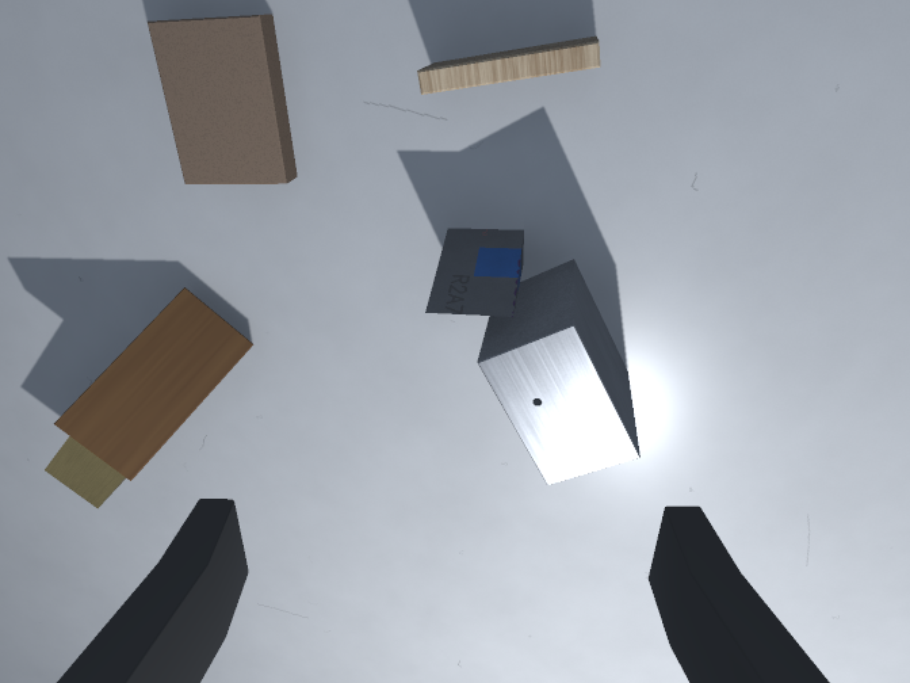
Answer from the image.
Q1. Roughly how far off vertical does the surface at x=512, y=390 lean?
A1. ~90 degrees

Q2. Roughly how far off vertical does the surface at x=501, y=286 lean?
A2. ~17 degrees

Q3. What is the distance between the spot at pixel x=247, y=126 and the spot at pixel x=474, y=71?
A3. ~12.2 cm

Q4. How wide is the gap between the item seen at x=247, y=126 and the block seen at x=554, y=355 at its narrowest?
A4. ~12.3 cm

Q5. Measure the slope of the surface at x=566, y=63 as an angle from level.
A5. ~1 degree

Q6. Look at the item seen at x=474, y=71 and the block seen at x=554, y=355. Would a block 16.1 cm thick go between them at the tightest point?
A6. no

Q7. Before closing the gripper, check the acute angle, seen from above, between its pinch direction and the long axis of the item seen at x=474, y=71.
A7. ~10 degrees

